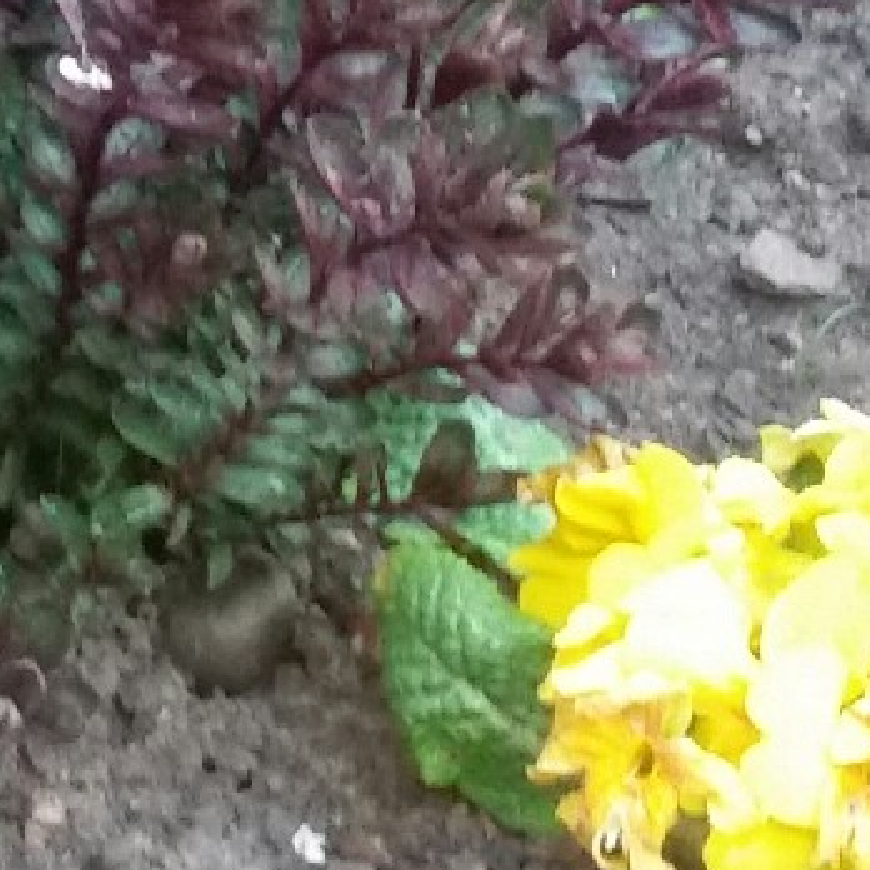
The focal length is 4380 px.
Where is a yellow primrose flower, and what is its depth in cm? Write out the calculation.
Position in the image: (656, 633)
Endpoints: (556, 651), (751, 618)
Span in pixels = sqrt((751 - 556)^2 + (651 - 618)^2) = 198 px
Real span ≈ 2.9 cm
Distance = focal length * real span / span in pixels = 4380 * 2.9 / 198 = 64.2 cm
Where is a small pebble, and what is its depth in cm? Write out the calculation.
Position in the image: (233, 628)
Endpoints: (183, 676), (288, 576)
Span in pixels = sqrt((288 - 183)^2 + (676 - 576)^2) = 145 px
Real span ≈ 2.3 cm
Distance = focal length * real span / span in pixels = 4380 * 2.3 / 145 = 69.5 cm
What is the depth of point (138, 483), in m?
0.691
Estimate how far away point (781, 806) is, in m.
0.642
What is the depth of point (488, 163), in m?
0.606
